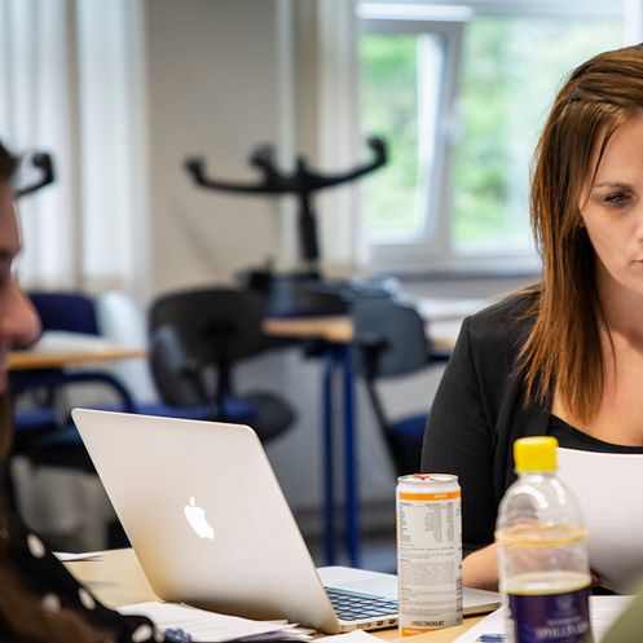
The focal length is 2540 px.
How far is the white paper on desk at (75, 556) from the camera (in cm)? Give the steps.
Endpoints: (53, 554), (103, 553)
Physical size ≈ 5.2 cm
Apparent size = √((103 − 53)² + (554 − 553)²) = 50 px
Depth = focal length × physical size ÷ apparent size = 2540 × 5.2 ÷ 50 = 264.2 cm
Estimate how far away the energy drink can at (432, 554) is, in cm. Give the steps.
Endpoints: (428, 473), (430, 631)
Physical size ≈ 14.0 cm
Apparent size = √((430 − 428)² + (631 − 473)²) = 158 px
Depth = focal length × physical size ÷ apparent size = 2540 × 14.0 ÷ 158 = 225.1 cm
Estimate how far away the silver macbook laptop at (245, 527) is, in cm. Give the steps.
Endpoints: (71, 415), (395, 623)
Physical size ≈ 34.8 cm
Apparent size = √((395 − 71)² + (623 − 415)²) = 385 px
Depth = focal length × physical size ÷ apparent size = 2540 × 34.8 ÷ 385 = 229.6 cm
